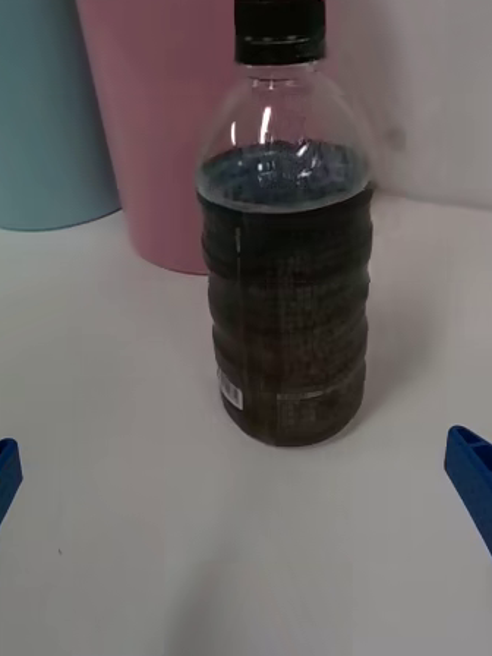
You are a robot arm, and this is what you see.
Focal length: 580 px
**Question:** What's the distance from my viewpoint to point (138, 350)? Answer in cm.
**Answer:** Approximately 32.5 cm

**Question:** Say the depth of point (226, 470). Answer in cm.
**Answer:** Approximately 25.5 cm

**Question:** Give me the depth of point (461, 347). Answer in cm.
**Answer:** Approximately 30.9 cm

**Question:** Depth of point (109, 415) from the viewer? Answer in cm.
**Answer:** Approximately 28.7 cm

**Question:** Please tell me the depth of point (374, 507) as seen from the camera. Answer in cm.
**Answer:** Approximately 23.6 cm

